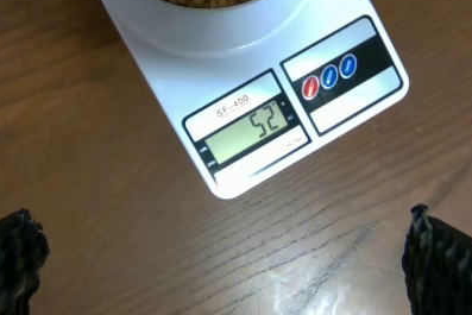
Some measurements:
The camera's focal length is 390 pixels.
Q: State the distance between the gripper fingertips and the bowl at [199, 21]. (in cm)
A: About 13.6 cm straight-line.
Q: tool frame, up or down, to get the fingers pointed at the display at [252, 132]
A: Go down.
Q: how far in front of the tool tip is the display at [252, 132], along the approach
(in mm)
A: Estimated 146 mm.
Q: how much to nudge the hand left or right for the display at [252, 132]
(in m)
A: Something like 0.018 m right.
